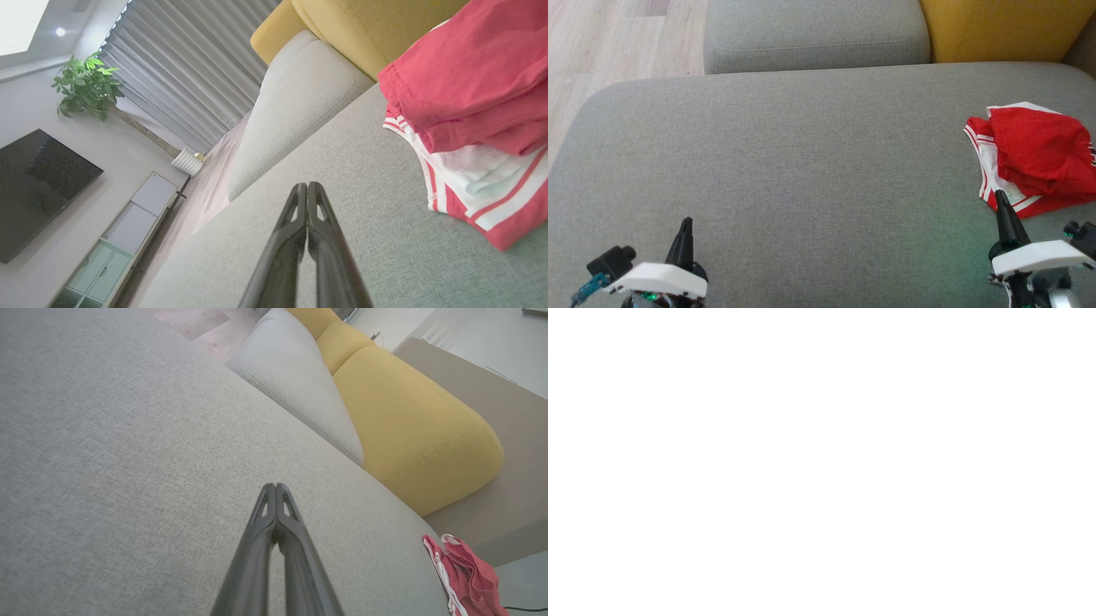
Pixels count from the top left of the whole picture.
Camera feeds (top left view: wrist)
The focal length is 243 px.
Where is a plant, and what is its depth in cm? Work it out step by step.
Location: (87, 82)
Edges: (82, 61), (93, 115)
Apparent span = sqrt((93 - 82)**2 + (115 - 61)**2) = 55 px
Physical span ~ 65.3 cm
Distance = focal length * physical span / apparent span = 243 * 65.3 / 55 = 288.5 cm
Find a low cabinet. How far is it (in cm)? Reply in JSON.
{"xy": [113, 249], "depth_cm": 203.4}
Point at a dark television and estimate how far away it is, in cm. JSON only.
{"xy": [34, 190], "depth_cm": 203.3}
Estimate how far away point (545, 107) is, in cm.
13.2
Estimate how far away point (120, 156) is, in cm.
299.2
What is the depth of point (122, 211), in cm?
227.0
